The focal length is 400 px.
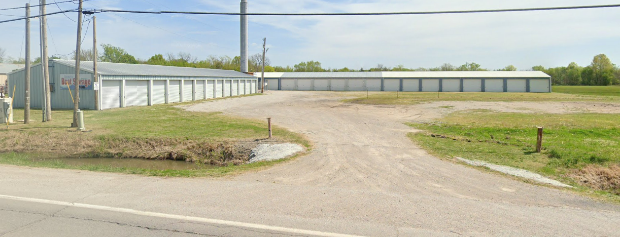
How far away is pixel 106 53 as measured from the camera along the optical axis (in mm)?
77312

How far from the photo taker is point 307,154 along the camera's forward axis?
42.1 feet

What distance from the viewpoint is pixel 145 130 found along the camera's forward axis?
1828 centimetres

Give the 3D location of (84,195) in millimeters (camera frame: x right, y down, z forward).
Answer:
(-4292, 1463, 7695)

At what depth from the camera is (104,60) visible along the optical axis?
7619 cm

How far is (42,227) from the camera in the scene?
5.90 metres

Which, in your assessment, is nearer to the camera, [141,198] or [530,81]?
[141,198]

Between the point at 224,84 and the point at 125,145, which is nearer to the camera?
the point at 125,145

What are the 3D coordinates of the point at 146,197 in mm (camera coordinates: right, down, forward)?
(-3073, 1491, 7594)

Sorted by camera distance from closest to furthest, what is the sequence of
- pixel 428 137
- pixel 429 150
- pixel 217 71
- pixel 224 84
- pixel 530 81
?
pixel 429 150 → pixel 428 137 → pixel 224 84 → pixel 217 71 → pixel 530 81

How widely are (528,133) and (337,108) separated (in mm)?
17269

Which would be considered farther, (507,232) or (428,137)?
(428,137)

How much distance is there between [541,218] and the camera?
6.49 m

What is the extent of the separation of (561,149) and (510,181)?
15.9 feet

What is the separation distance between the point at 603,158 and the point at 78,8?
21.0 m

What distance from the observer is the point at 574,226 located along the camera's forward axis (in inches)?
239

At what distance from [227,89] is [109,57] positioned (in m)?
39.7

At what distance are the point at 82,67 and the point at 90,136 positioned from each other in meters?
15.0

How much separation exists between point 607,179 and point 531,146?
4.57 meters

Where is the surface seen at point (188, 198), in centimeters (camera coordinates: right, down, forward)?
(-225, 150, 753)

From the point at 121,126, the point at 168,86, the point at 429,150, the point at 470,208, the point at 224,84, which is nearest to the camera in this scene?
the point at 470,208

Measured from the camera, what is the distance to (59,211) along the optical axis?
6.61 m

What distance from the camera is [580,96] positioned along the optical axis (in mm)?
49656
